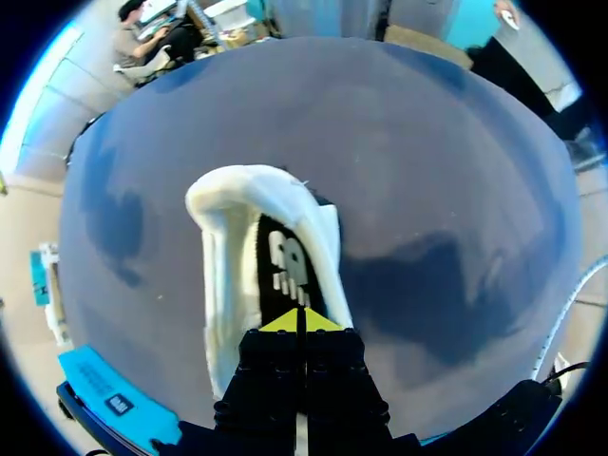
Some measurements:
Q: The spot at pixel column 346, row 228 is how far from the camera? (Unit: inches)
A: 7.1 inches
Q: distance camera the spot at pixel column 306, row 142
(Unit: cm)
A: 19.1 centimeters
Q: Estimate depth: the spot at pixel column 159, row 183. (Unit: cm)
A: 21.3 centimeters
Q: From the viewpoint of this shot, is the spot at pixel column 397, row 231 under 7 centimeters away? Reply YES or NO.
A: NO
